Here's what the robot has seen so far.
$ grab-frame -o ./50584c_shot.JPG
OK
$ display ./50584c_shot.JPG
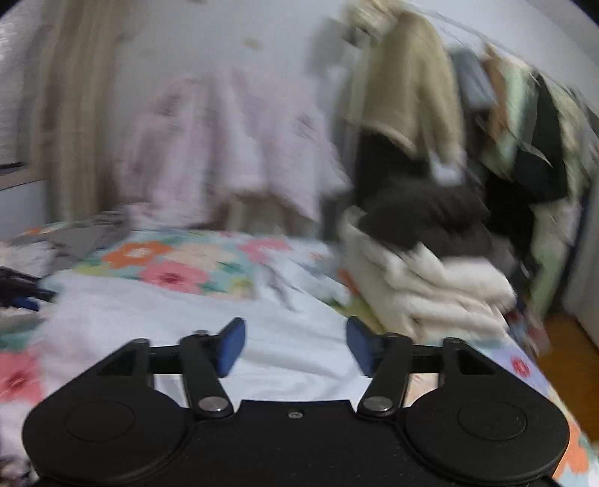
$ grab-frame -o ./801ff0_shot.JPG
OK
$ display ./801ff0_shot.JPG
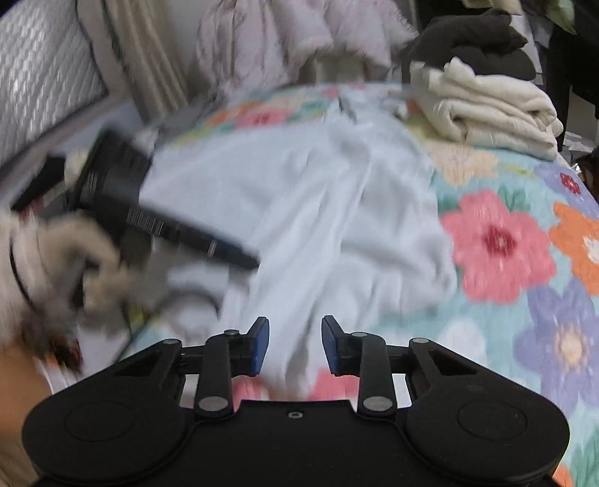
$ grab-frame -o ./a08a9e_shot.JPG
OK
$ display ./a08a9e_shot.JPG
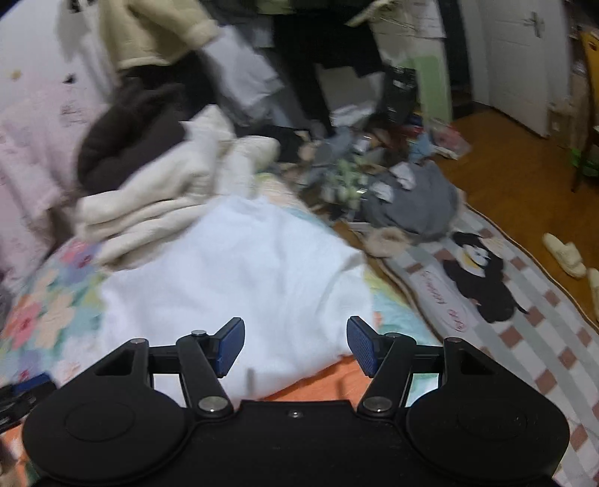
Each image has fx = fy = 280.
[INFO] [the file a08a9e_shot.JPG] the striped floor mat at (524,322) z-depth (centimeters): 67
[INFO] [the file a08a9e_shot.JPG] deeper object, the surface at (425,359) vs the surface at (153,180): surface at (153,180)
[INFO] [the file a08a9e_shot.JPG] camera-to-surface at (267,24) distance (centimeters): 82
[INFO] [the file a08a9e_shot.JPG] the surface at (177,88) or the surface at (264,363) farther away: surface at (177,88)
